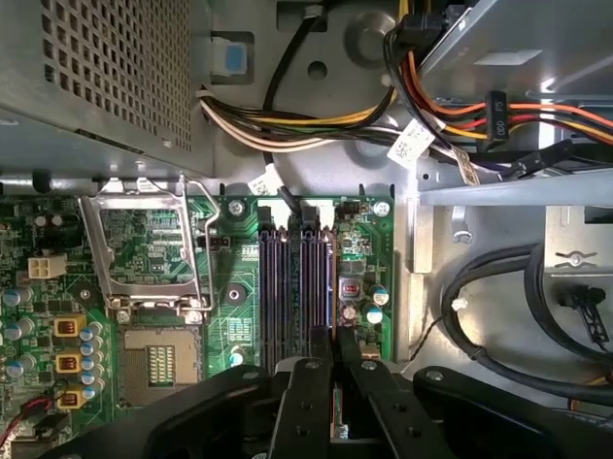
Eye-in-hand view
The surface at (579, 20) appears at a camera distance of 107 millimeters.
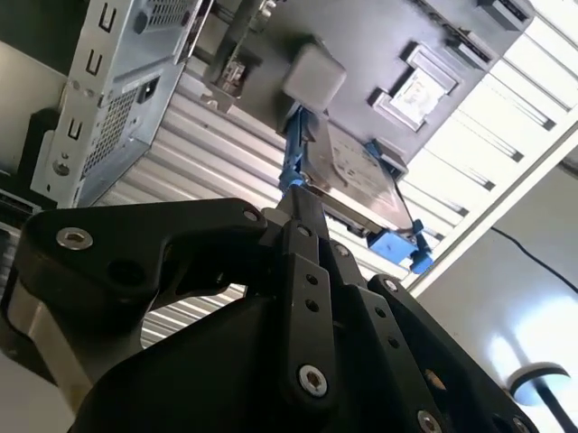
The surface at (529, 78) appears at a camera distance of 333 millimeters.
